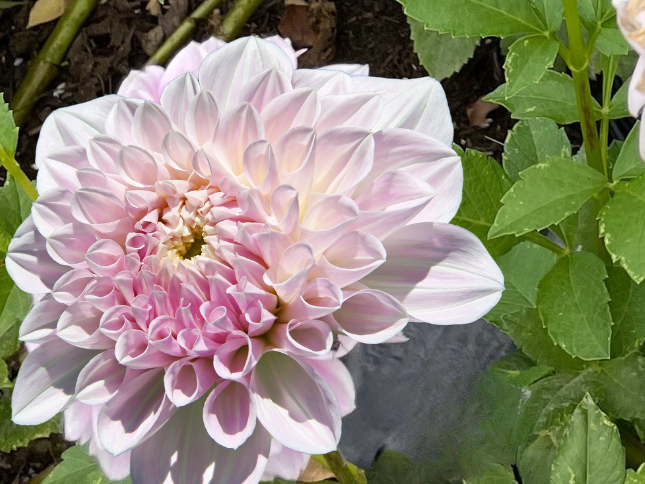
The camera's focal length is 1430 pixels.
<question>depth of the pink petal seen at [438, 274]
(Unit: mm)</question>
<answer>Around 582 mm.</answer>
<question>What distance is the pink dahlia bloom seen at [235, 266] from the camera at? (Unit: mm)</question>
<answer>Around 548 mm.</answer>
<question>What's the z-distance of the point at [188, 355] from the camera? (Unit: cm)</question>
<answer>Around 55.5 cm.</answer>
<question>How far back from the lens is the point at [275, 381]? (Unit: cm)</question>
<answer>Around 56.6 cm.</answer>
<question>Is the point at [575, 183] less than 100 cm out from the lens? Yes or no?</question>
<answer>Yes.</answer>
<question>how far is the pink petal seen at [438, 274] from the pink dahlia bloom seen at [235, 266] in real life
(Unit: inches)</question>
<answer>Around 3.4 in.</answer>
